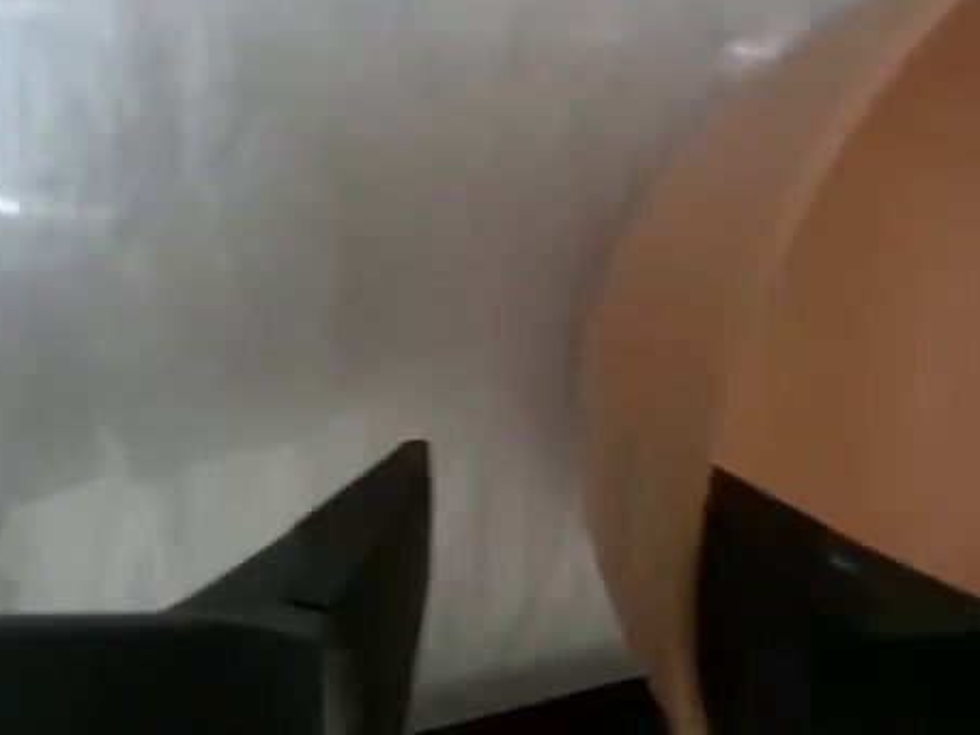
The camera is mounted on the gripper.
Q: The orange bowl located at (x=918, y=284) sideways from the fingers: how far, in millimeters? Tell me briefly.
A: It's 94 millimetres right.
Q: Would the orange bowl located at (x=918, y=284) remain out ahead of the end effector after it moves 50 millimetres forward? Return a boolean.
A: True
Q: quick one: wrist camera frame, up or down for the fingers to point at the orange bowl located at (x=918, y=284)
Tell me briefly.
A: Up, in the camera frame.
